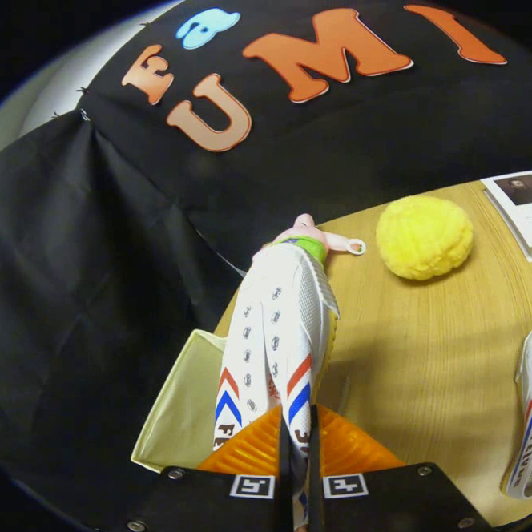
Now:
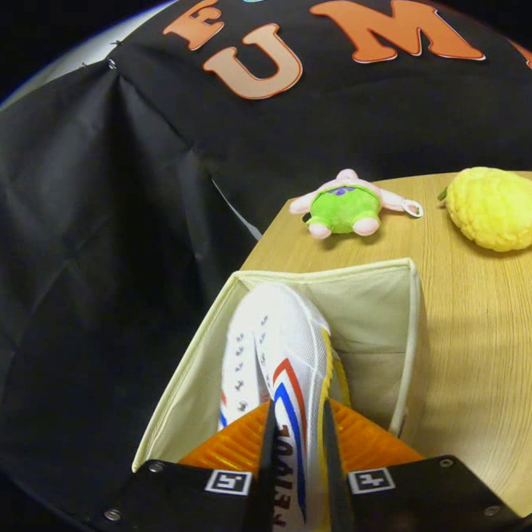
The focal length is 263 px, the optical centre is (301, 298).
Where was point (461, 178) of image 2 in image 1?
[386, 213]
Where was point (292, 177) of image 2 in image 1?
[267, 222]
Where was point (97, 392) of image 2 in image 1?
[117, 422]
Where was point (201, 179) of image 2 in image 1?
[187, 231]
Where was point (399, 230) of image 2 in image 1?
[344, 269]
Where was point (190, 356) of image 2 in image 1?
[167, 388]
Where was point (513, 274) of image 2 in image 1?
[436, 299]
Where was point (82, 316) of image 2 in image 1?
[99, 359]
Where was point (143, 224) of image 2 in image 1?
[141, 277]
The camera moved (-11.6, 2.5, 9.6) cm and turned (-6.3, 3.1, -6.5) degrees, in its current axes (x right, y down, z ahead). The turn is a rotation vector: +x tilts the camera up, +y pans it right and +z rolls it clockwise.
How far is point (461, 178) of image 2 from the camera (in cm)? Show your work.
In image 1: (386, 213)
Lens distortion: too large to triangulate
Depth by eye ~ 33.7 cm
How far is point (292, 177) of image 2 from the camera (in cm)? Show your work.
In image 1: (267, 222)
Lens distortion: too large to triangulate
Depth by eye ~ 81.4 cm
